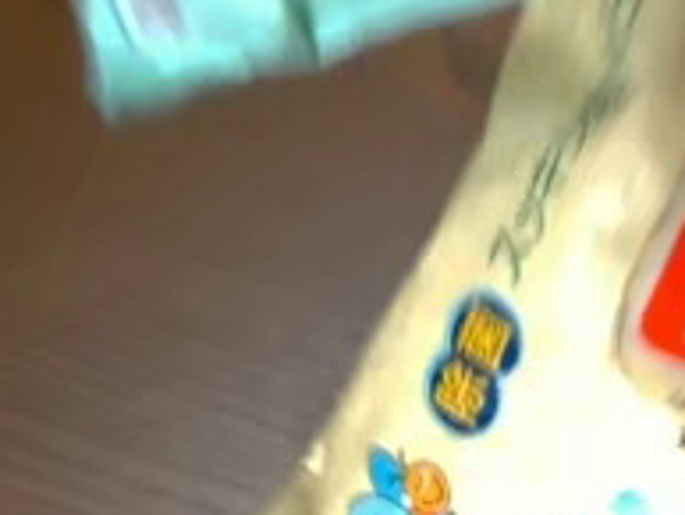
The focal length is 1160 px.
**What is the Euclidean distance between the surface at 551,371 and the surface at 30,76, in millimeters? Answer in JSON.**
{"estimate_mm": 109}

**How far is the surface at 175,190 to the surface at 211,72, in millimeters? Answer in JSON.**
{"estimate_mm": 28}

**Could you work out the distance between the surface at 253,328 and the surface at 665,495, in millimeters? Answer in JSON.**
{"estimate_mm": 79}

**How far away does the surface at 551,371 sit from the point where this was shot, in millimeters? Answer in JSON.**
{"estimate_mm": 191}

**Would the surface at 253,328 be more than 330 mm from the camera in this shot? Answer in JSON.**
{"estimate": false}

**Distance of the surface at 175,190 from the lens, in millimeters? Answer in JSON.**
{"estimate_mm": 216}

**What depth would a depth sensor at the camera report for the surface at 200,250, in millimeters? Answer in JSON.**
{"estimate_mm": 216}

